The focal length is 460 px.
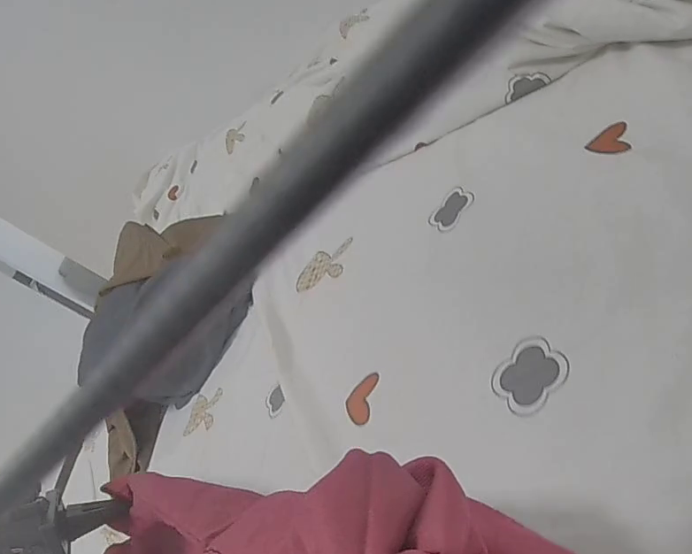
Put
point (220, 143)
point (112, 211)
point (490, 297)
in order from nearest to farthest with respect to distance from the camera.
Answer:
point (490, 297), point (220, 143), point (112, 211)

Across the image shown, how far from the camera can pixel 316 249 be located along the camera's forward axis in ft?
1.872

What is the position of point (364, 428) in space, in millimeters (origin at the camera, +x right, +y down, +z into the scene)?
(13, 110, 323)

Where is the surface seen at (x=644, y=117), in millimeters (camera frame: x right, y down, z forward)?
(212, -126, 298)

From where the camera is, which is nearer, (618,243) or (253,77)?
(618,243)

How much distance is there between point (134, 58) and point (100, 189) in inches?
25.56

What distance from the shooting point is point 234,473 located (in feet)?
1.368

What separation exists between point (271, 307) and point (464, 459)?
0.363 m

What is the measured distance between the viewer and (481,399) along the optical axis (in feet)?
0.859

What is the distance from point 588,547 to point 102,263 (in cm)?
224.0

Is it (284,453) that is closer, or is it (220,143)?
(284,453)

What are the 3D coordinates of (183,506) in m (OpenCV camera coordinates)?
(-0.136, 0.180, 0.331)

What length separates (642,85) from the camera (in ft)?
1.041

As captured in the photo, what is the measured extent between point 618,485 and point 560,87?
1.175 feet

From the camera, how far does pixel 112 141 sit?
1.427 metres

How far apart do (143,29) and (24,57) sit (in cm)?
49.4

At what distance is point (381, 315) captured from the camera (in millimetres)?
390

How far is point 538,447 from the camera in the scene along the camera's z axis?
0.215m

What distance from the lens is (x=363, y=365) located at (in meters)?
0.369

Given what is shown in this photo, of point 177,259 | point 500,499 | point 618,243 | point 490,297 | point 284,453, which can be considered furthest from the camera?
point 177,259

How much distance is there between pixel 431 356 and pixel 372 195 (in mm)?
274

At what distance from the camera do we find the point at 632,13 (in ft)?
1.050
